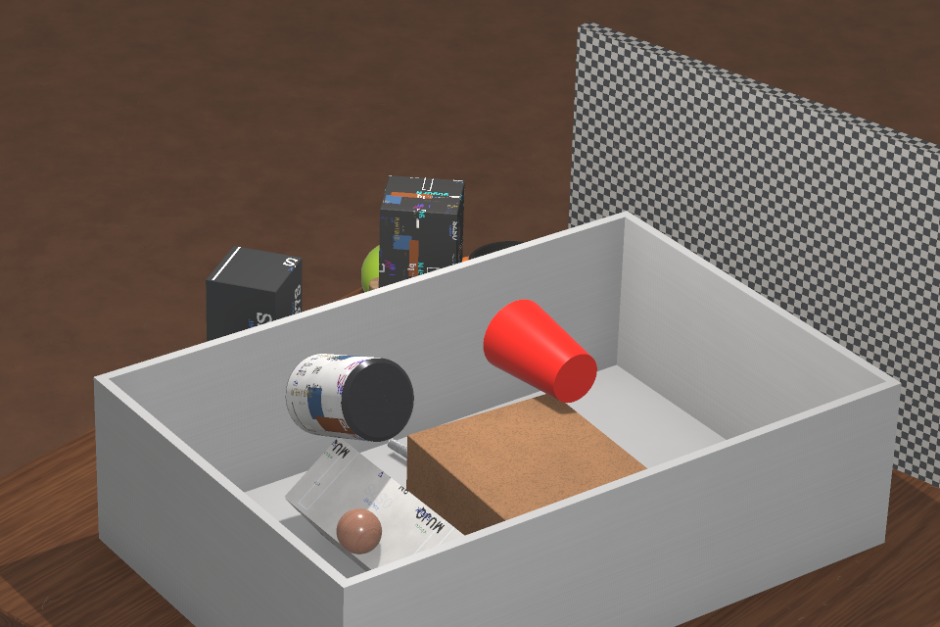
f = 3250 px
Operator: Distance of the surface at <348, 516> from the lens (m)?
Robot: It's about 2.82 metres away.
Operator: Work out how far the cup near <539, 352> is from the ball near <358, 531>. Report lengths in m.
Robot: roughly 0.29 metres
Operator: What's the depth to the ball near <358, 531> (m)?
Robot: Around 2.81 metres.
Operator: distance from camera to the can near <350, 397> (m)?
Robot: It's about 2.85 metres away.
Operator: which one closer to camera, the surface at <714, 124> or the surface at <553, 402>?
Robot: Pretty sure it's the surface at <553, 402>.
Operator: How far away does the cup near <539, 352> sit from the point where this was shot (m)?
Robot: Its depth is about 3.00 metres.
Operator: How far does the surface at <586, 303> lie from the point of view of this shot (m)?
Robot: About 3.20 metres from the camera.
